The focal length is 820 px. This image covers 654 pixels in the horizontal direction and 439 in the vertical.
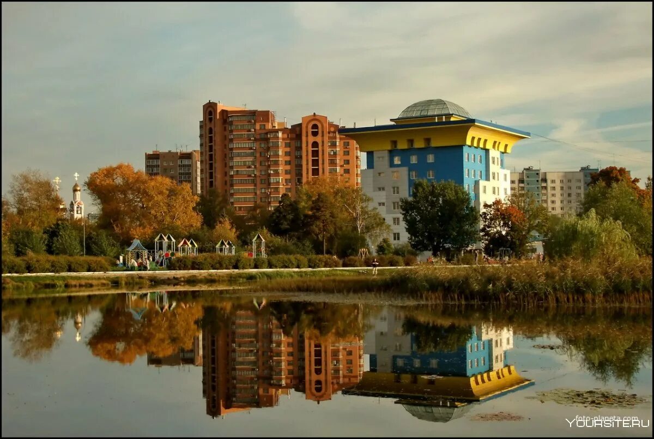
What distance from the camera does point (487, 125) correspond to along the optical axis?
75.0 metres

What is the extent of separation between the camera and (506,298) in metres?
29.4

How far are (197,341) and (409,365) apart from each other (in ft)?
22.4

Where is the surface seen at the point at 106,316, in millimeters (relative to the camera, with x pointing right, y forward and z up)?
(-8103, 30047, -3537)

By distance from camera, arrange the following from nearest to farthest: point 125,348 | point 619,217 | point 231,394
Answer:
point 231,394 → point 125,348 → point 619,217

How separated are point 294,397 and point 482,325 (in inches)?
406

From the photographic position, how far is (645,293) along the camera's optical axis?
2781 cm

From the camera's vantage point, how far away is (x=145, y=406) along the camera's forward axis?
50.3 feet

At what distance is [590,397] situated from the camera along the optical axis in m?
15.4

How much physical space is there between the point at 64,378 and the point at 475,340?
10.9m

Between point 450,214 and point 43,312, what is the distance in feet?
120

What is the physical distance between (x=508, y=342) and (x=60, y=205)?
63.1m

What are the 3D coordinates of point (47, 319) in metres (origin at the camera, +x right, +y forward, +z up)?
(-9.81, 28.77, -3.50)

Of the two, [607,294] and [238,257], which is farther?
[238,257]

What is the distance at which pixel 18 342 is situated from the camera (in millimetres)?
22938

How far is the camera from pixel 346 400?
1636 cm

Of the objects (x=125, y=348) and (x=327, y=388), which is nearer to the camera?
(x=327, y=388)

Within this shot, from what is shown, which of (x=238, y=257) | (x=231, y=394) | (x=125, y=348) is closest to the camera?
(x=231, y=394)

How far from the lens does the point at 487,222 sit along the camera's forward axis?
218 feet

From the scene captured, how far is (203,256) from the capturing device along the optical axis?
54.0 m

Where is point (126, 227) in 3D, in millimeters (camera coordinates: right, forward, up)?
(-18255, 74688, -695)

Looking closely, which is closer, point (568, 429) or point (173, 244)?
point (568, 429)

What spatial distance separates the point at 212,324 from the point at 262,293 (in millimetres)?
12224
